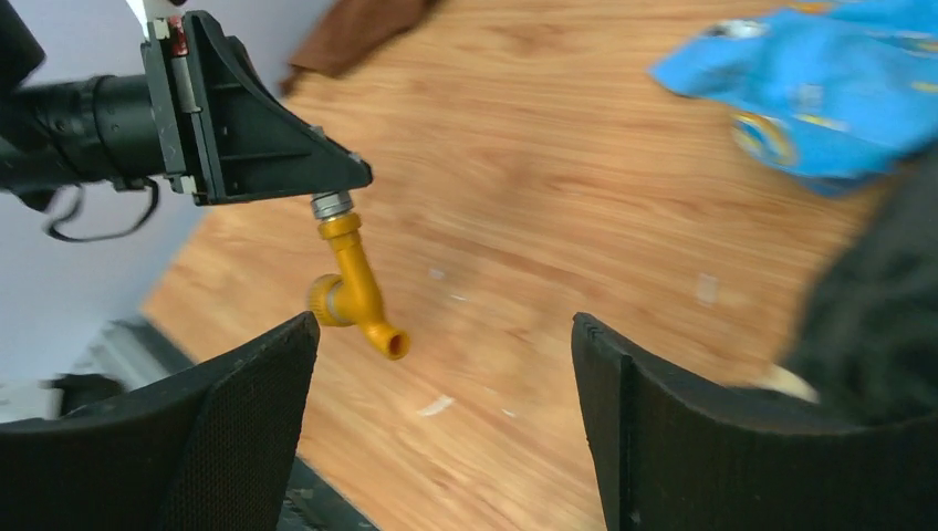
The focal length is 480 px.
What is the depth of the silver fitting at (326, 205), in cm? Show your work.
Real size ~ 2.4 cm
Edge pixels: (312, 207), (352, 203)
Apparent size = sqrt((352 - 312)**2 + (207 - 203)**2) = 40 px
Distance from the camera = focal length * real size / apparent size = 480 * 2.4 / 40 = 28.8 cm
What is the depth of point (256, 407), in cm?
10.3
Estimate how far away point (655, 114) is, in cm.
46.5
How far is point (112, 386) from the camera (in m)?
0.48
